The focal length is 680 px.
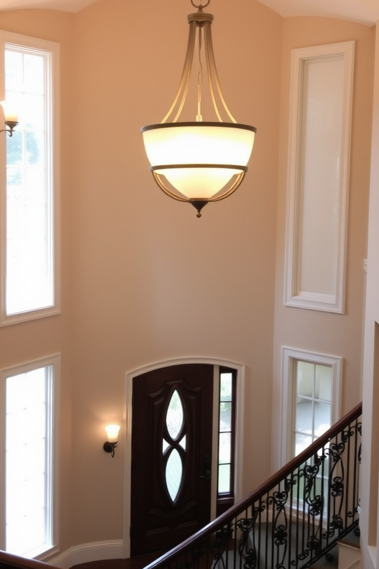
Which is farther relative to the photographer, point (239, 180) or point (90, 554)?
point (90, 554)

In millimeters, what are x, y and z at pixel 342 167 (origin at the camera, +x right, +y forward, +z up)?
(1676, 7373, 1283)

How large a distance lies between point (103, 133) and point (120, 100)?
43 cm

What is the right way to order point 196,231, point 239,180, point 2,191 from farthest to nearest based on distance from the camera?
point 196,231
point 2,191
point 239,180

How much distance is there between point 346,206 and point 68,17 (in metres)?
3.67

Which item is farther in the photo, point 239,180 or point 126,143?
point 126,143

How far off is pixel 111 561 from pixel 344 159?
17.5ft

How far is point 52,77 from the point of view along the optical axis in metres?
7.17

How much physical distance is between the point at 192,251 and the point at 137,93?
6.29 ft

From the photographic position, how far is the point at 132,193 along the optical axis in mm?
7743

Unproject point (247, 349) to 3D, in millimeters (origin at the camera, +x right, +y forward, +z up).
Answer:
(692, 8170, -768)

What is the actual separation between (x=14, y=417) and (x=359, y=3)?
5.35 metres

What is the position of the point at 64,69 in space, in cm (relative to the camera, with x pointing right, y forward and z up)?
(-137, 730, 235)

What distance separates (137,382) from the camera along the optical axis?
320 inches

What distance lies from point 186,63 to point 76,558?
6504 mm

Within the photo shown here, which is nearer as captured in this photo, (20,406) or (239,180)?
(239,180)

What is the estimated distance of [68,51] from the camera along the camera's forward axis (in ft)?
24.0

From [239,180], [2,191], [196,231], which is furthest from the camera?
[196,231]

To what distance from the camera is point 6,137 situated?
681 cm

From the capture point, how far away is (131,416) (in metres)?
8.09

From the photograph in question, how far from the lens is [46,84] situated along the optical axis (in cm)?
718

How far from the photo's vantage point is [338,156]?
24.5ft

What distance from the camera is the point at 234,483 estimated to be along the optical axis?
27.8 ft
